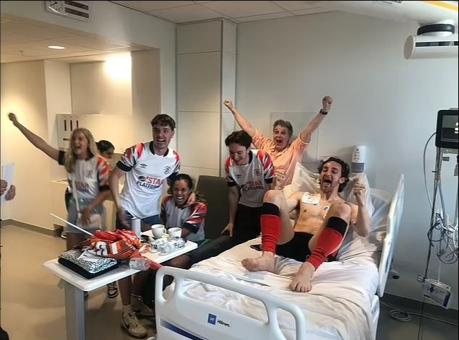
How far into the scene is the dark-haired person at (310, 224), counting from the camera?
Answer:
394 centimetres
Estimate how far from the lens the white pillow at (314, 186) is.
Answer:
384 centimetres
